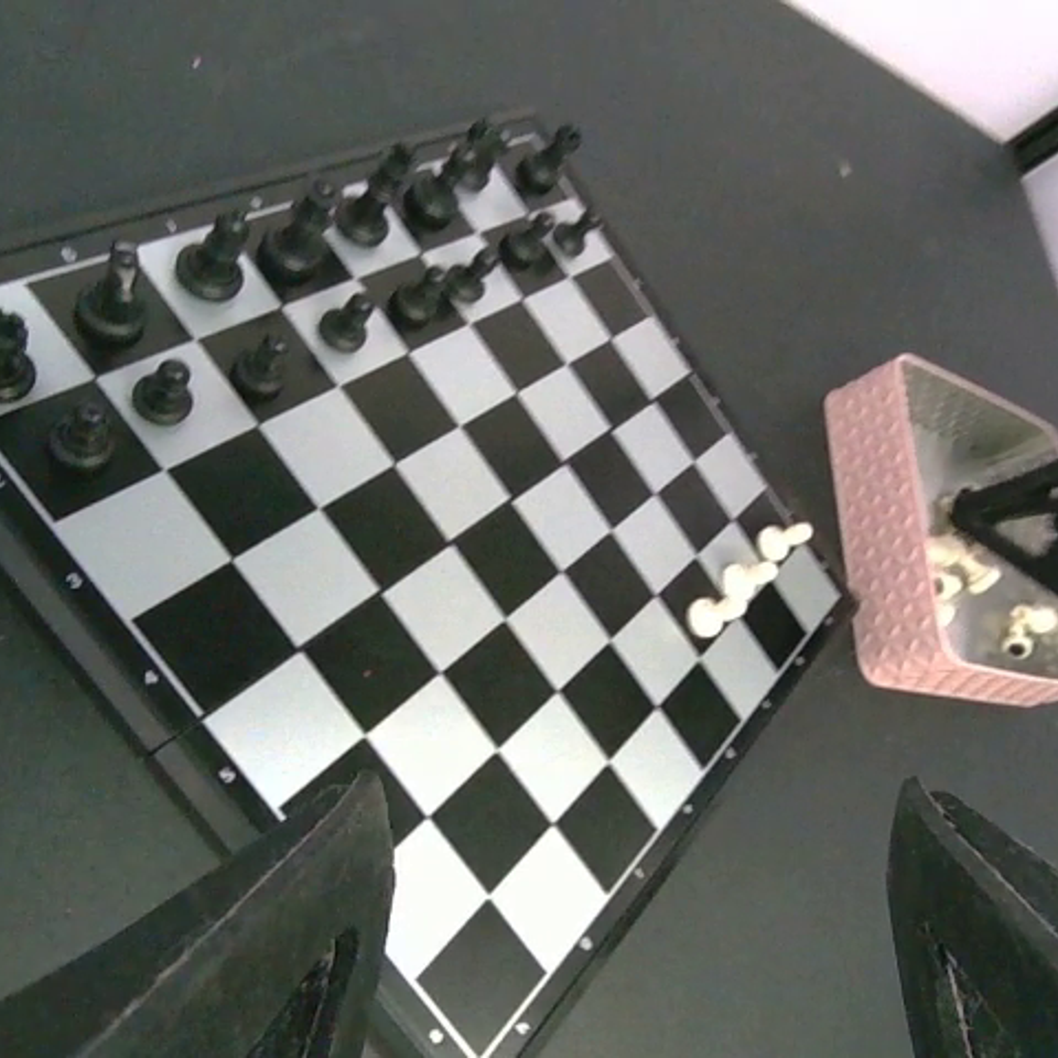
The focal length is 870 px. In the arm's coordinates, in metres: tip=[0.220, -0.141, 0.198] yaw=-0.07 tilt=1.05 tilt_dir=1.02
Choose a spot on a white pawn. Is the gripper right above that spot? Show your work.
White pawn: pixel (774, 541)
Where the gripper would land: (221, 880)
Gap right in the image ≈ 0.205 m
Gap up in the image ≈ 0.150 m
Image right, in the arm's axes = (cos(yaw), sin(yaw)) = (cos(-0.07), sin(-0.07)) = (0.998, -0.070)
Image up, in the arm's axes = (-sin(yaw), cos(yaw)) = (0.070, 0.998)
Move = gap right × image right + gap up × image up = 0.205 × (0.998, -0.070) + 0.150 × (0.070, 0.998) = (0.215, 0.135) m
New position = tip + move = (0.220, -0.141) + (0.215, 0.135) = (0.435, -0.006) m
Length of the move = √(0.215² + 0.135²) = 0.254 m
Lined up (within 0.02 m)? 0.254 ≥ 0.02, so no
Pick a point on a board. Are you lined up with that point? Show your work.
Board: pixel (422, 567)
Where the gripper would land: (221, 880)
Gap right in the image ≈ 0.044 m
Gap up in the image ≈ 0.098 m
Image right, in the arm's axes = (cos(yaw), sin(yaw)) = (cos(-0.07), sin(-0.07)) = (0.998, -0.070)
Image up, in the arm's axes = (-sin(yaw), cos(yaw)) = (0.070, 0.998)
Move = gap right × image right + gap up × image up = 0.044 × (0.998, -0.070) + 0.098 × (0.070, 0.998) = (0.051, 0.095) m
New position = tip + move = (0.220, -0.141) + (0.051, 0.095) = (0.271, -0.046) m
Length of the move = √(0.051² + 0.095²) = 0.108 m
Lined up (within 0.02 m)? 0.108 ≥ 0.02, so no
